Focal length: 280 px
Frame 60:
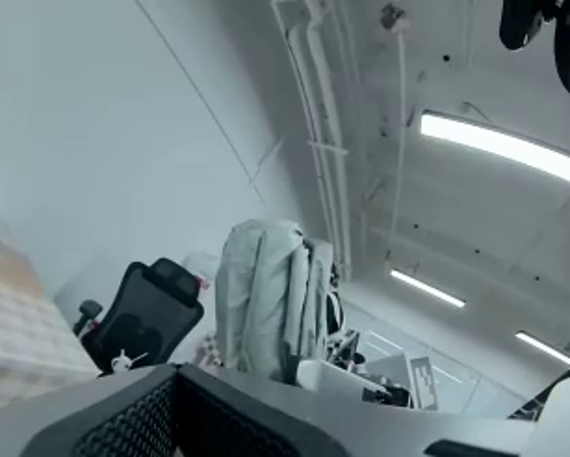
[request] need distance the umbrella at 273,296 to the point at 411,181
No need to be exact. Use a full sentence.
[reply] Between the umbrella at 273,296 and the point at 411,181, the distance is 4.0 metres.
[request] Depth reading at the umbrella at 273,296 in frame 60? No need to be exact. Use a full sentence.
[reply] From the lens, the umbrella at 273,296 in frame 60 is about 0.2 metres away.
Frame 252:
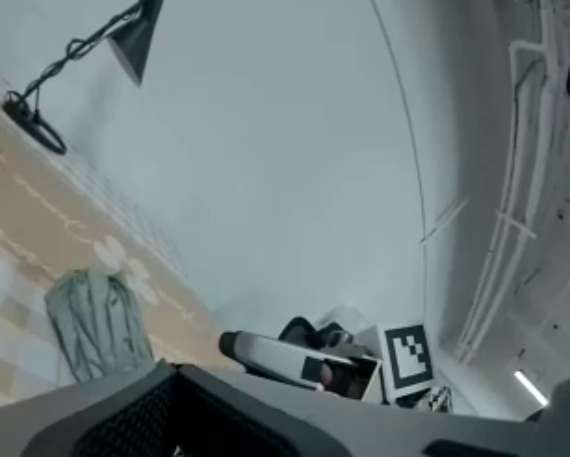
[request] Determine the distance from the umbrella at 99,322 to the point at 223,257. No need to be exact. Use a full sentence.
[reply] The distance from the umbrella at 99,322 to the point at 223,257 is 1.1 metres.
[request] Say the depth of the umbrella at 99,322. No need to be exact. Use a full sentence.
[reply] The depth of the umbrella at 99,322 is 0.2 metres.
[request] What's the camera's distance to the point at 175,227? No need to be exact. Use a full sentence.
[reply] The point at 175,227 is at a depth of 1.1 metres.
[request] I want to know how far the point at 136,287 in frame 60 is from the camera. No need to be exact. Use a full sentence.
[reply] Seen from the camera, the point at 136,287 in frame 60 lies at a depth of 1.3 metres.
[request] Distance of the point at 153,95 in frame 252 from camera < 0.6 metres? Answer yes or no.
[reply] No
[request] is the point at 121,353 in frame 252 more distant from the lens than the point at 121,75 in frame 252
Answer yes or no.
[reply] No
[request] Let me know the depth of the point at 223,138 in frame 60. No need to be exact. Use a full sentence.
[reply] Relative to the camera, the point at 223,138 in frame 60 sits at a depth of 2.1 metres.
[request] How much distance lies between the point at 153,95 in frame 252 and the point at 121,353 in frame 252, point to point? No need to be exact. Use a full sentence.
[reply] The actual distance between the point at 153,95 in frame 252 and the point at 121,353 in frame 252 is close to 0.9 metres.
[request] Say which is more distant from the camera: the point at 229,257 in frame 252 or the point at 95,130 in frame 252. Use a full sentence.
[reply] Comparing the point at 229,257 in frame 252 with the point at 95,130 in frame 252, the object at greater depth is the point at 229,257 in frame 252.
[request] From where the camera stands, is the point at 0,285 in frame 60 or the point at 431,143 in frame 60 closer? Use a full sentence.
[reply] In the depth comparison of the point at 0,285 in frame 60 and the point at 431,143 in frame 60, the closer one is the point at 0,285 in frame 60.
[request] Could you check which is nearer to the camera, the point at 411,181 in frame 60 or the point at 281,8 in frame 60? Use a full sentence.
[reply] Comparing the point at 411,181 in frame 60 with the point at 281,8 in frame 60, the nearer to the camera is the point at 281,8 in frame 60.
